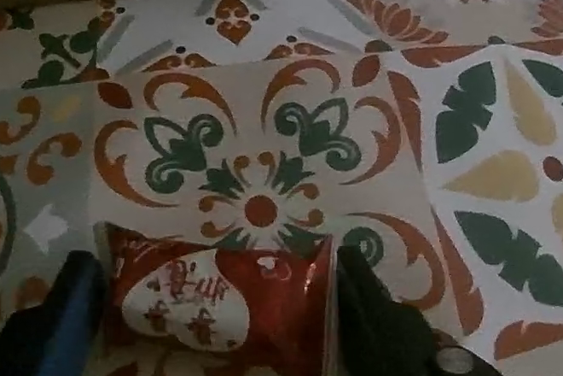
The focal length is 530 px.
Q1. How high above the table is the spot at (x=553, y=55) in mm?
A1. 0

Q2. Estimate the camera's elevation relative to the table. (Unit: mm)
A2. 125

